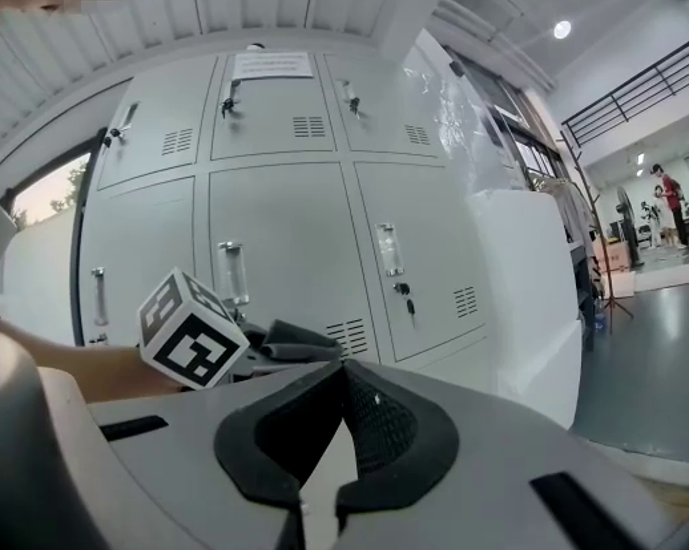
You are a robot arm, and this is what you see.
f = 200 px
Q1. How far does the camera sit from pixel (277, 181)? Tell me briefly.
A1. It's roughly 34.3cm from the lens.

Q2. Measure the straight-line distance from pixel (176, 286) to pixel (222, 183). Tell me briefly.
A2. Straight line: 26.7cm.

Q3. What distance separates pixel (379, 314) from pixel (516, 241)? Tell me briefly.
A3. Roughly 44.4cm.

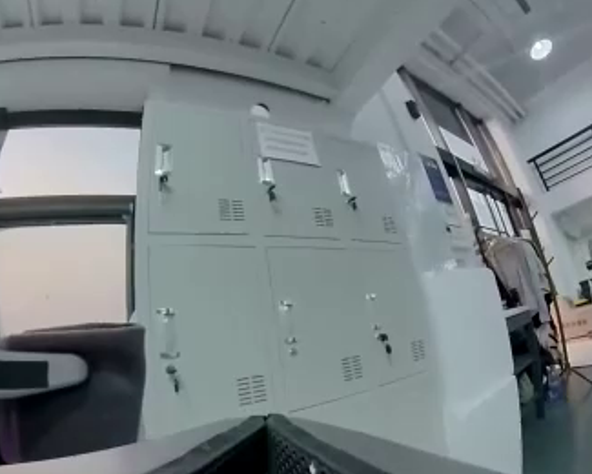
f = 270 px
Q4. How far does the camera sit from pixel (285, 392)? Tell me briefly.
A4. It's roughly 57.2cm from the lens.

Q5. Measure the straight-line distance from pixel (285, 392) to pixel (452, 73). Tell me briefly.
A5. Straight line: 536.1cm.

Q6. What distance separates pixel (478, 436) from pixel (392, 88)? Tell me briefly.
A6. Roughly 294.7cm.

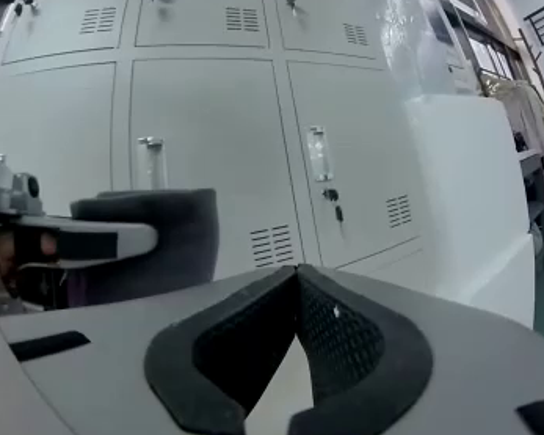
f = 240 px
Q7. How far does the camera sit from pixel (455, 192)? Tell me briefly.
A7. It's roughly 49.5cm from the lens.

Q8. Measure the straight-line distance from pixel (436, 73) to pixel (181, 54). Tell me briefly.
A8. Straight line: 82.5cm.

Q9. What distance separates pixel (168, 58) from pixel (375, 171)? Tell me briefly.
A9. Roughly 46.0cm.

